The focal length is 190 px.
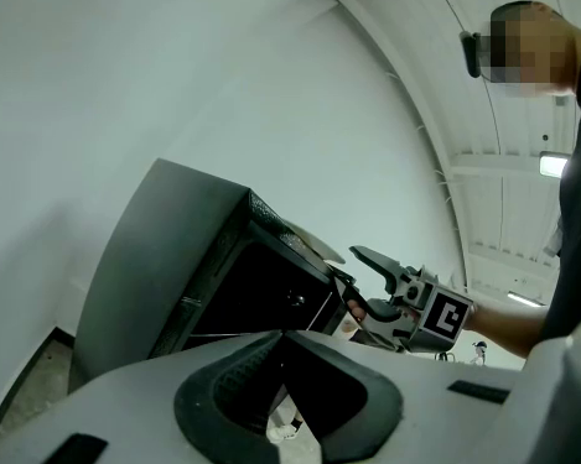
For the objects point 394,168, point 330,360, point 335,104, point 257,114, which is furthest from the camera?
point 394,168

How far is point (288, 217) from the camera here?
104.6 centimetres

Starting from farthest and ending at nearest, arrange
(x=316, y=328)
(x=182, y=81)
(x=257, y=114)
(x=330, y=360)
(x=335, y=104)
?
(x=335, y=104), (x=257, y=114), (x=182, y=81), (x=316, y=328), (x=330, y=360)

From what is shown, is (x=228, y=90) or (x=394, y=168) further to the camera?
(x=394, y=168)

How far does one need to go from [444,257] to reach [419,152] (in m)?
1.642

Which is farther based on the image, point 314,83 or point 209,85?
point 314,83

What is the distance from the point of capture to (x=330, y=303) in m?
0.447

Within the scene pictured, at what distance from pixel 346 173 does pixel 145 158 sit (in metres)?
1.141

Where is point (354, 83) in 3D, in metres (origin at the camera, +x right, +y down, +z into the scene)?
(0.489, -1.114, 1.165)

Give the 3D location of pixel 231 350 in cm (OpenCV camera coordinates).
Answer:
(-2.7, 5.4, 7.4)

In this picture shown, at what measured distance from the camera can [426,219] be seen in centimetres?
188.0

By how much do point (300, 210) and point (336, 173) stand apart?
363mm

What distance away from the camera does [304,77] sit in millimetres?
960

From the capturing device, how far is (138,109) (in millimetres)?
578

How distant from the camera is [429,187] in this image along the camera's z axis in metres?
1.833

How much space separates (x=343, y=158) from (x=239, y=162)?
69.9 centimetres

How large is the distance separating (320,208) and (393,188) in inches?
32.27

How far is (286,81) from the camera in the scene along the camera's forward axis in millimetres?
912

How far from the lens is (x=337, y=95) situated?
110.5cm

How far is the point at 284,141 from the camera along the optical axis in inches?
38.11

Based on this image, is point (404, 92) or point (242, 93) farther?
point (404, 92)

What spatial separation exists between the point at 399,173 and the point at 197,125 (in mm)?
1601

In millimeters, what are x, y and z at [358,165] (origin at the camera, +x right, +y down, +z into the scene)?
(486, -478, 1262)
